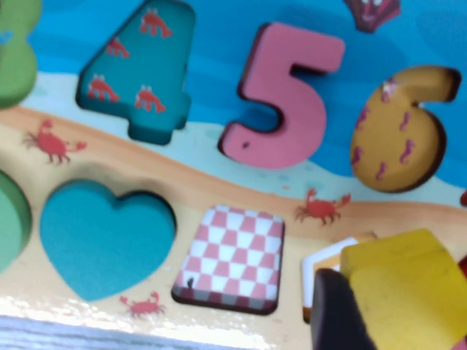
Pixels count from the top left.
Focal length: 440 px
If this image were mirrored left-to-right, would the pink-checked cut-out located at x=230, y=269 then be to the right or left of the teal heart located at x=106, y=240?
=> left
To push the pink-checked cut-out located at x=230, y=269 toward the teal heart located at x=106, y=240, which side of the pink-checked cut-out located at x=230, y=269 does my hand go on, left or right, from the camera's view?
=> right
